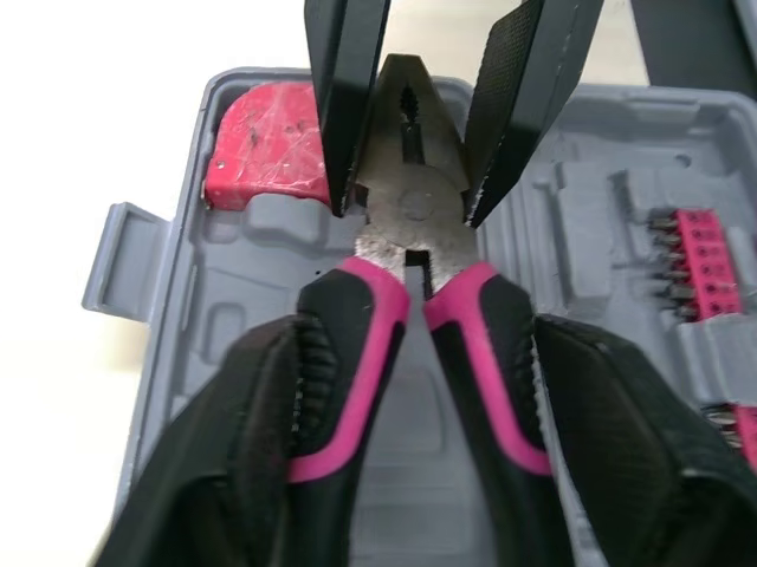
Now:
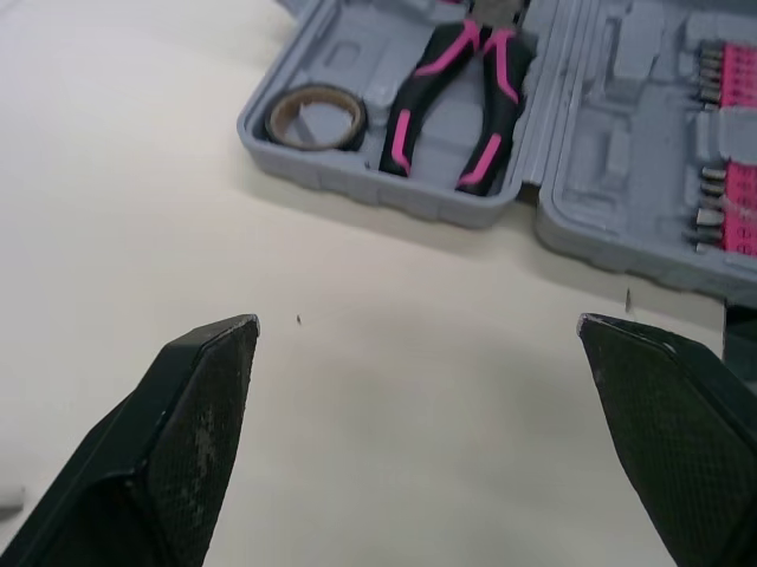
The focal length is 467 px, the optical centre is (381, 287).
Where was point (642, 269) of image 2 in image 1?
out of view
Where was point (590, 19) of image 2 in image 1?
[525, 210]
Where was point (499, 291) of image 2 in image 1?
out of view
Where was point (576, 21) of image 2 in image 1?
[509, 216]
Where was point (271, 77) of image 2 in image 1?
[134, 446]
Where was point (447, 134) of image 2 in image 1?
[397, 435]
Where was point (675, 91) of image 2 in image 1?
[639, 281]
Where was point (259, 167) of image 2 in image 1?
out of view
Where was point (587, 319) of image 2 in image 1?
on the gripper
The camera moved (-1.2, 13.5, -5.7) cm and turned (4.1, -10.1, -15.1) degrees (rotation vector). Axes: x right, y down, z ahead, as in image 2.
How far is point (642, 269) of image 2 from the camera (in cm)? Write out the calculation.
In image 1: out of view, so can't triangulate
Depth ~ 17.3 cm
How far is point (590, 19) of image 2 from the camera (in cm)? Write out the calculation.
In image 1: (525, 210)
Lens distortion: small
With the camera's turn undone = (525, 210) rotated by (-4.1, 10.1, 15.1) degrees = (631, 293)
Shift in y = 293 - 19 = 274 px
Pixels from centre = 293 - 287 = 6 px
Depth = (focal length * move down - pixels from centre * move ahead) / shift = (467 * 13.5 - 6 * (-5.7)) / 274 = (6304.5 - (-34.2)) / 274 = 6338.7 / 274 = 23.1 cm
